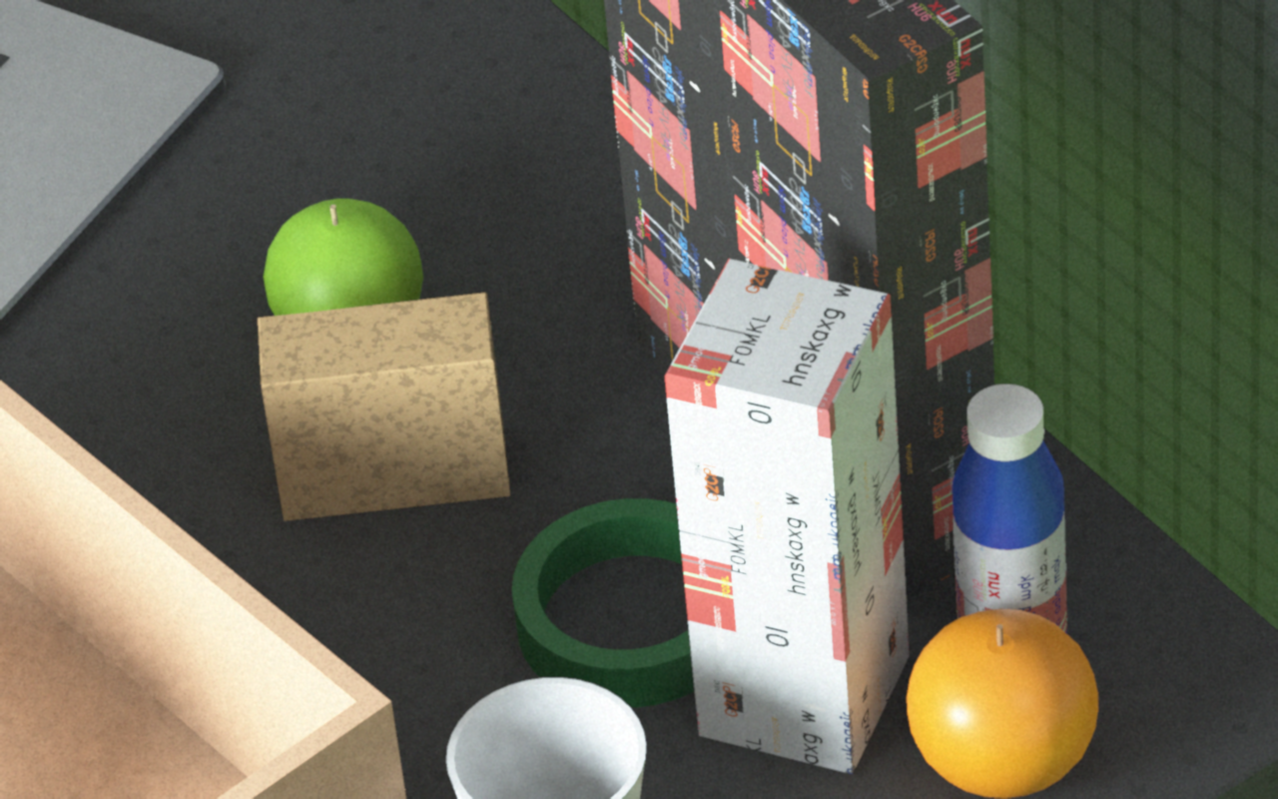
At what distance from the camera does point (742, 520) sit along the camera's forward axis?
7.028 feet

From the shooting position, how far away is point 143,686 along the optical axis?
7.493ft

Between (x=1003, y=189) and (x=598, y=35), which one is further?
(x=598, y=35)

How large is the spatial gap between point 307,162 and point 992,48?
12.54 inches

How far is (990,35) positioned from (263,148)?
1.112ft

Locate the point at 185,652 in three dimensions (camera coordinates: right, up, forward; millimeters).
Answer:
(-185, -103, 2226)

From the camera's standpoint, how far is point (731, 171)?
2.236 m

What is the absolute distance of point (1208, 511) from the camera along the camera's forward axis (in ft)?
8.292

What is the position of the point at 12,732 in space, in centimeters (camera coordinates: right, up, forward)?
(-26.0, -13.8, 227.2)

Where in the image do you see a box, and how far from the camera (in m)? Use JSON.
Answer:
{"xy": [821, 192], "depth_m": 2.167}

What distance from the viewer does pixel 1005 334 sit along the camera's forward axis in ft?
8.580

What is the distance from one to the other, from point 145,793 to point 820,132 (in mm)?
395

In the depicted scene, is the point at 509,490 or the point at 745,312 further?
the point at 509,490

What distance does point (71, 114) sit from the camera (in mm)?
2530

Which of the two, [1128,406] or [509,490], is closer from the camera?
[509,490]

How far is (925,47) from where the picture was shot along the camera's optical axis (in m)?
2.094

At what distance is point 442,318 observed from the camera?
2.314 metres

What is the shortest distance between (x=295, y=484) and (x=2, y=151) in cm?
27.6
